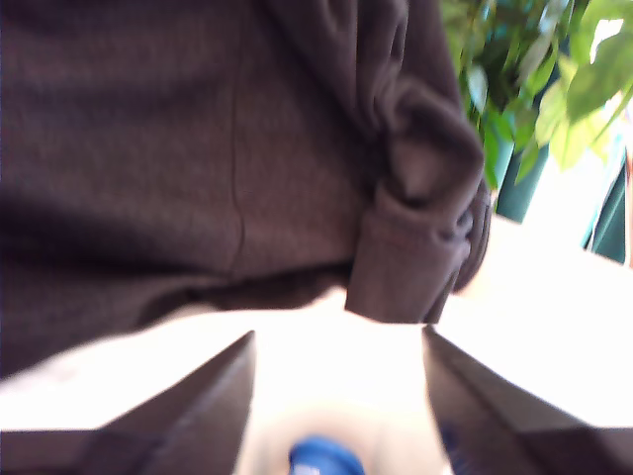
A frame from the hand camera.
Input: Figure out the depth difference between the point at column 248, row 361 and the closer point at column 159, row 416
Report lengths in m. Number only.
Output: 0.033
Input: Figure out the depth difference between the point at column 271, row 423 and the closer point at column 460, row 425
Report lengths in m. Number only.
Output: 0.159
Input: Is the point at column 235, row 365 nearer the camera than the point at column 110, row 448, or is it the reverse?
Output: point at column 110, row 448
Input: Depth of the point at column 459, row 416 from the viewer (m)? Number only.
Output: 0.100
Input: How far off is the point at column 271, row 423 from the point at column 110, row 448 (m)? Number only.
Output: 0.213
